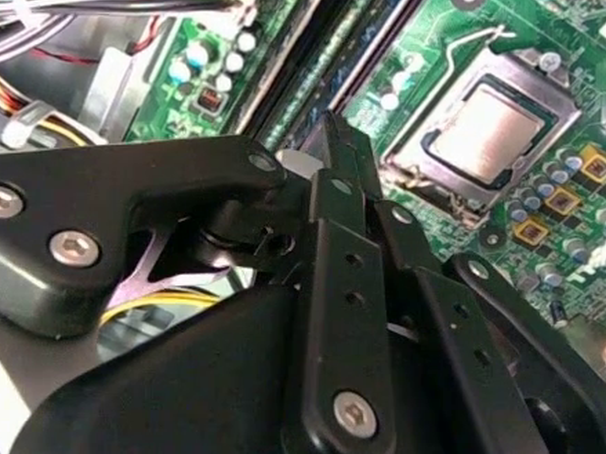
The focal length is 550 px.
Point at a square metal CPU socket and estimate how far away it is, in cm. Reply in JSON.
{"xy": [482, 130], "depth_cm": 20.4}
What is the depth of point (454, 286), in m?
0.103
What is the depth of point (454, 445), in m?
0.076
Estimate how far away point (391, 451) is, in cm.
6.4
